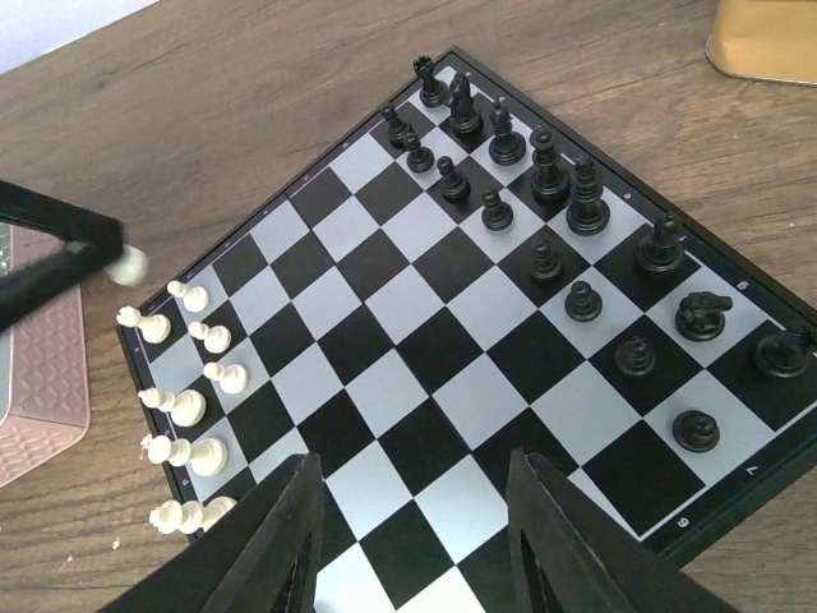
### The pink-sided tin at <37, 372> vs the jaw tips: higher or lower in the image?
higher

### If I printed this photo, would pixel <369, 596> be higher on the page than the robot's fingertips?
no

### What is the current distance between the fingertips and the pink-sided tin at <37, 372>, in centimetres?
31.0 centimetres

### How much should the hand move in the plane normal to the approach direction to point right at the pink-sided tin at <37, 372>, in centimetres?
left: 23.1 centimetres, down: 9.4 centimetres

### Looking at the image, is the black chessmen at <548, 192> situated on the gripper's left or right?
right

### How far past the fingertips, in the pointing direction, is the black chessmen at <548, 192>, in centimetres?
17.2 centimetres

